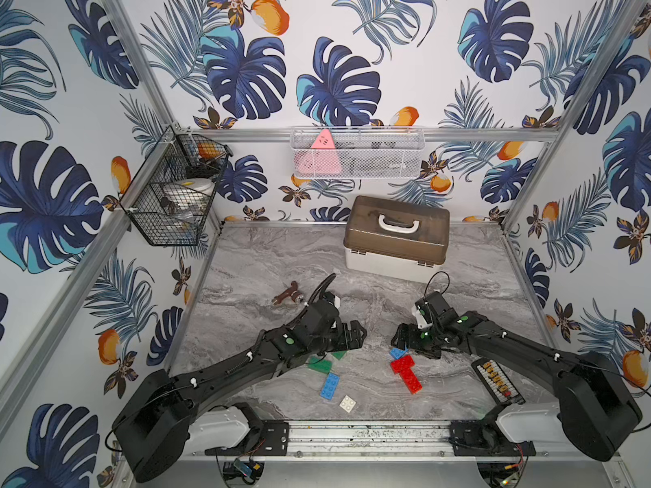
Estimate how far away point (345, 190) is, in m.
1.156
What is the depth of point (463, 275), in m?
1.096
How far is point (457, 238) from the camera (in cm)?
119.3
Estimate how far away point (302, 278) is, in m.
1.073
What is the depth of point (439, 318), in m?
0.684
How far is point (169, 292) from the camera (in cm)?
97.7
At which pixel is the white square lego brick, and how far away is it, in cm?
(348, 404), 80.1 cm
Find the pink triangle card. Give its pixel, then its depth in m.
(319, 159), 0.883 m
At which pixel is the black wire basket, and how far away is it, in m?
(169, 203), 0.836 m
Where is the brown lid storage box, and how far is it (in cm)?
(392, 238), 91.5 cm
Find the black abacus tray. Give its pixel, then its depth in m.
(490, 371), 0.850 m
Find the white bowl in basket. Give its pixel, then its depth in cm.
(206, 185), 85.1 cm
